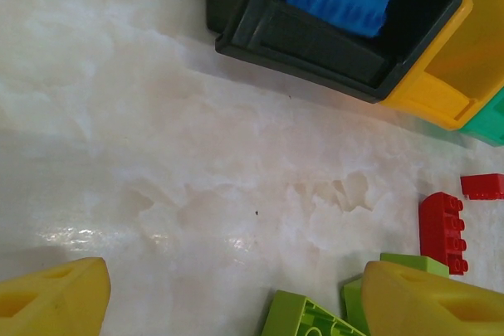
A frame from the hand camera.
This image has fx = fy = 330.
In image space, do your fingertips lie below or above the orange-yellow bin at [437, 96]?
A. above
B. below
B. below
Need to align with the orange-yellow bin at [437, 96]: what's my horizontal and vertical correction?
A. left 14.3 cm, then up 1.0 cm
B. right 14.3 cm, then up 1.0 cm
B. right 14.3 cm, then up 1.0 cm
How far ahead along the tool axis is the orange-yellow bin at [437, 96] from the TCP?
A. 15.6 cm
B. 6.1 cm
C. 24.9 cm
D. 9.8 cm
A. 15.6 cm
